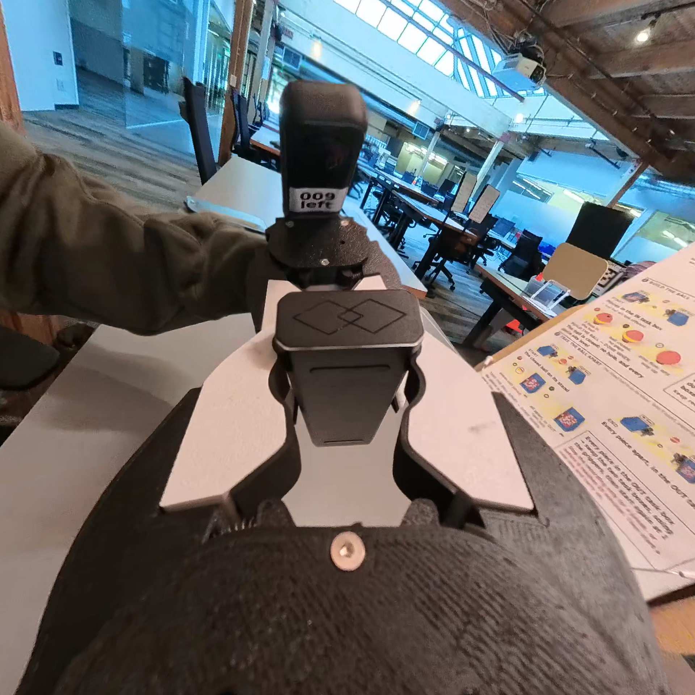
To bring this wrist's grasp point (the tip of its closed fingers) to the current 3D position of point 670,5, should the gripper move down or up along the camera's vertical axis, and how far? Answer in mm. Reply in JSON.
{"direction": "up", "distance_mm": 3657}

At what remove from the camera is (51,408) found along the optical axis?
12.00 inches

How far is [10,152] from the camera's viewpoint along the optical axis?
0.777ft

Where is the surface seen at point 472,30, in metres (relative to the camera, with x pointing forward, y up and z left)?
(4.096, 4.452, -1.752)

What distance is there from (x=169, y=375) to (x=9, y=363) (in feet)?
0.53

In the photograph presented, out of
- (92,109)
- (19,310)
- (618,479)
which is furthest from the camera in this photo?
(92,109)

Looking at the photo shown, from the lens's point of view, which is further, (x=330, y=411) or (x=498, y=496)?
(x=330, y=411)

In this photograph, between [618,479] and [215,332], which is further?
[215,332]

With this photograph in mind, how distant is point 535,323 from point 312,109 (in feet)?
6.81

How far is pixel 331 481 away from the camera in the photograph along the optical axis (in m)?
0.36

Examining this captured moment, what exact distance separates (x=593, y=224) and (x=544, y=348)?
169.9 centimetres

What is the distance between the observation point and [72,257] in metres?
0.25

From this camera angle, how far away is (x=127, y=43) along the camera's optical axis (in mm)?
3808

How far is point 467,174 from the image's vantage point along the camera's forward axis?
260.5cm

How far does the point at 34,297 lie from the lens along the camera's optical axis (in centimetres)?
27.0

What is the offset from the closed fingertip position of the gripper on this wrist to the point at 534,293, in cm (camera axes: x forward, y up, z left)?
(190.9, 37.1, -131.7)

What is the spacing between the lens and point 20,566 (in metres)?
0.21

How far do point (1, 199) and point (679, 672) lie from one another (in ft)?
2.78

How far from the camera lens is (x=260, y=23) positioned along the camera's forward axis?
4799mm

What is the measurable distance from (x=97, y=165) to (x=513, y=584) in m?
4.02

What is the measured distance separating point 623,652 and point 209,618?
0.200 feet

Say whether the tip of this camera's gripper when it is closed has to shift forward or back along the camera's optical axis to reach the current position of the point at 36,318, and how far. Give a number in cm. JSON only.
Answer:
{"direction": "forward", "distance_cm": 66.9}

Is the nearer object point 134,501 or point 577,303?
point 134,501

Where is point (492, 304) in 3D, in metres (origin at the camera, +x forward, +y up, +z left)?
(2.435, 0.358, -1.214)

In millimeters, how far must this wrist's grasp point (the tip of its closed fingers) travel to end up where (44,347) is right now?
446

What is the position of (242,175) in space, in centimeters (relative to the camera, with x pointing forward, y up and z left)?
(130.1, 76.9, 46.7)

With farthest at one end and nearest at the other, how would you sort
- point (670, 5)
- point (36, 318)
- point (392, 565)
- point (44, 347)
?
point (670, 5)
point (36, 318)
point (44, 347)
point (392, 565)
